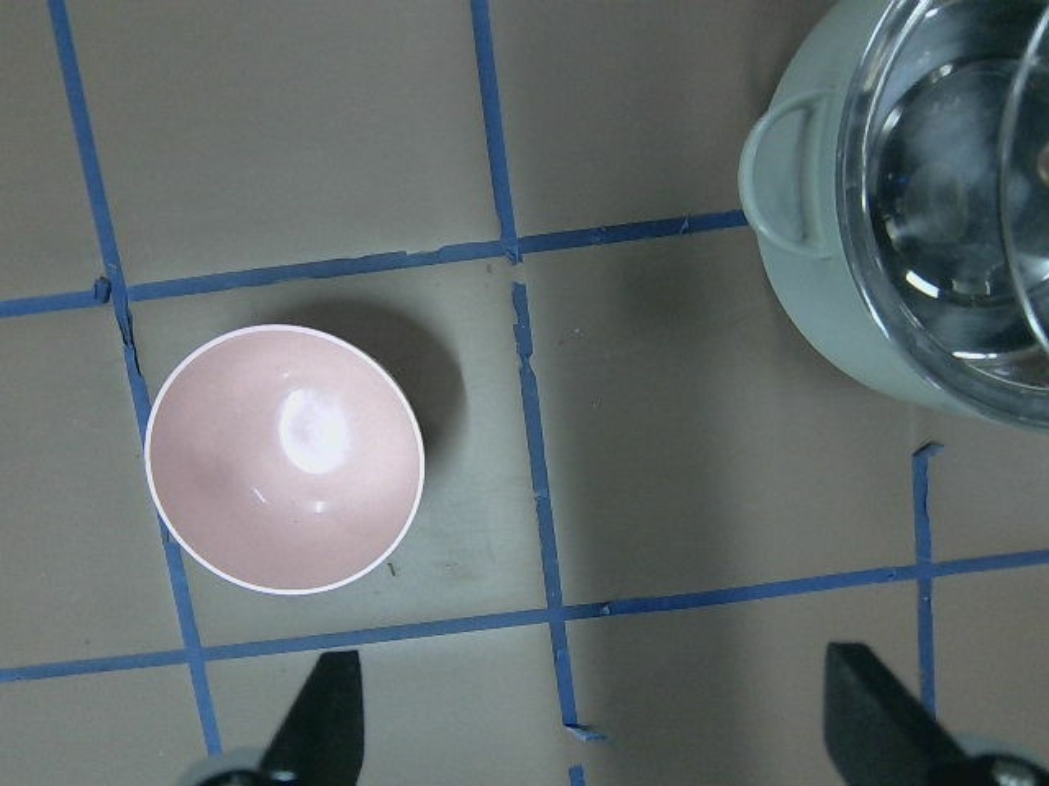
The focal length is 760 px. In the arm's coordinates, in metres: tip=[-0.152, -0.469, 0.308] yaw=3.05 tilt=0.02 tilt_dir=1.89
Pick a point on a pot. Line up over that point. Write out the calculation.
Pot: pixel (902, 246)
Where the gripper would land: (548, 422)
Offset right in the picture ≈ 0.188 m
Offset up in the picture ≈ 0.101 m
Picture right, in the arm's axes = (cos(yaw), sin(yaw)) = (cos(3.05), sin(3.05)) = (-0.996, 0.091)
Picture up, in the arm's axes = (-sin(yaw), cos(yaw)) = (-0.091, -0.996)
Move = offset right × picture right + offset up × picture up = 0.188 × (-0.996, 0.091) + 0.101 × (-0.091, -0.996) = (-0.196, -0.083) m
Goal = tip + move = (-0.152, -0.469) + (-0.196, -0.083) = (-0.348, -0.552) m
Distance to move = √((-0.196)² + (-0.083)²) = 0.213 m
Lined up before moving (within 0.02 m)? 0.213 ≥ 0.02, so no
